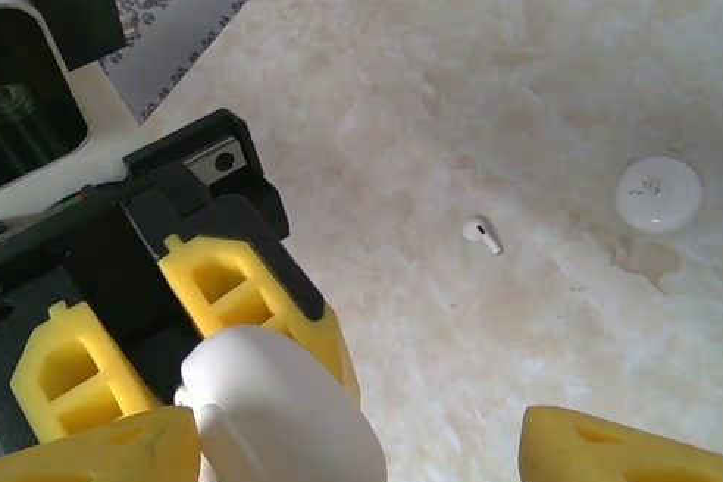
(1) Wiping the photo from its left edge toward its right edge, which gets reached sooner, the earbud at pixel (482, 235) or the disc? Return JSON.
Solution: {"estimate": "the earbud"}
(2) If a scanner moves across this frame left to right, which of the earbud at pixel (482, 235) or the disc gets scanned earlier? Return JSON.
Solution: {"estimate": "the earbud"}
